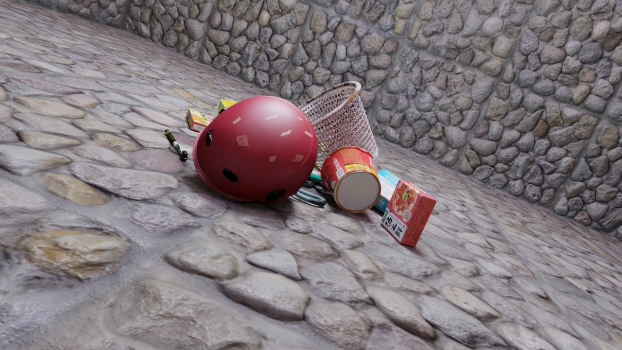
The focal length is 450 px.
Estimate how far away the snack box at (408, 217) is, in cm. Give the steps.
Edge pixels: (419, 188), (395, 240)
Actual span ≈ 12.5 cm
Apparent span = √((419 - 395)² + (240 - 188)²) = 57 px
Distance from the camera = focal length · actual span / apparent span = 450 · 12.5 / 57 = 98.7 cm
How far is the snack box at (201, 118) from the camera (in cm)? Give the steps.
Edge pixels: (187, 112), (212, 121)
Actual span ≈ 7.4 cm
Apparent span = √((212 - 187)² + (121 - 112)²) = 27 px
Distance from the camera = focal length · actual span / apparent span = 450 · 7.4 / 27 = 123.3 cm
